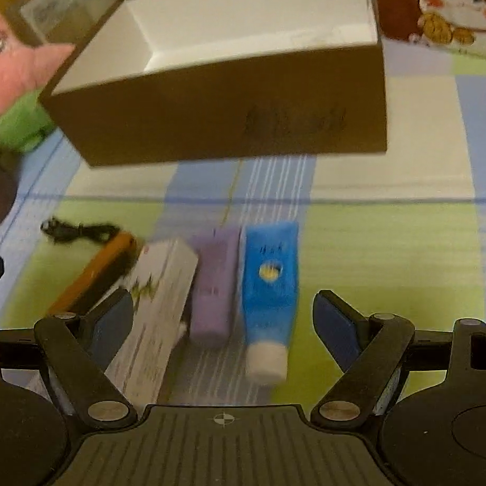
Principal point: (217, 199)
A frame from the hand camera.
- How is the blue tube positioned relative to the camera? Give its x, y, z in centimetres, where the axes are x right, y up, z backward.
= (3.6, -6.0, -29.5)
